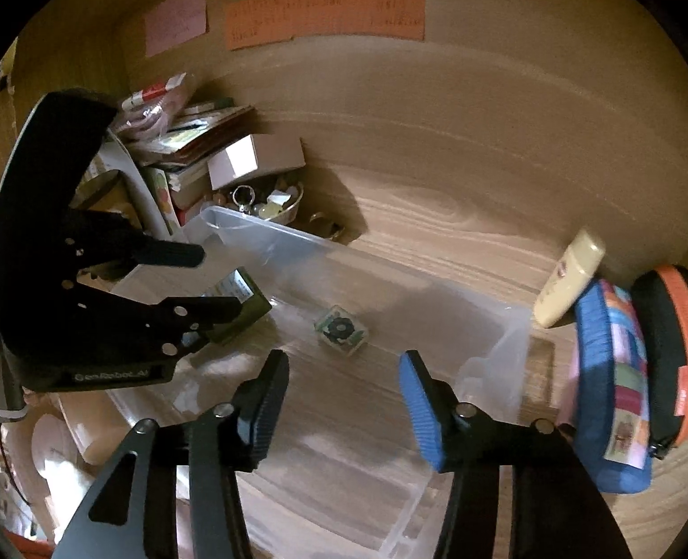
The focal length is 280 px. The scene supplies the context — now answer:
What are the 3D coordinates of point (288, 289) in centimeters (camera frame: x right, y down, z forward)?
(-4.9, 0.9, 23.9)

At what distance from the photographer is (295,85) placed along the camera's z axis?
218mm

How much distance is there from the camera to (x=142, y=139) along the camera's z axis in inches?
8.06

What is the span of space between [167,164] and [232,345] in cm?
19.2

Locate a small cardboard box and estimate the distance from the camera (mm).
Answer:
(253, 161), 212 mm

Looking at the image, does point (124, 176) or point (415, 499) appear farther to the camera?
point (124, 176)

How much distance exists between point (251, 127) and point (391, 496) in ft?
1.20

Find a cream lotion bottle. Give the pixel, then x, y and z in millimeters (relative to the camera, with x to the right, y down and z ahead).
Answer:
[570,279], at (188, -2, 173)

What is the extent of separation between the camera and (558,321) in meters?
0.22

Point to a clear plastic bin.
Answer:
[494,350]

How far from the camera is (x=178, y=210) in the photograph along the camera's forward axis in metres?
0.25

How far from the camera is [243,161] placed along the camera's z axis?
0.709 feet

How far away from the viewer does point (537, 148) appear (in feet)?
0.54

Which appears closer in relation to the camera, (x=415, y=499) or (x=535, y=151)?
(x=415, y=499)

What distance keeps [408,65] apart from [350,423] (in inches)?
10.74

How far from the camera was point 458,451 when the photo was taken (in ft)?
0.20

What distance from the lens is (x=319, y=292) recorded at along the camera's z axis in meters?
0.22

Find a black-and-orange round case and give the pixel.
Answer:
(673,355)

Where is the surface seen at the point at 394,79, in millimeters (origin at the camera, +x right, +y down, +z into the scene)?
(42, -166, 182)

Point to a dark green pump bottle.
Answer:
(244,301)

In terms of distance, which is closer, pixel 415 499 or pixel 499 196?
pixel 415 499

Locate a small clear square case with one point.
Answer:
(342,333)

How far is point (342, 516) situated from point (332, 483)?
24 mm
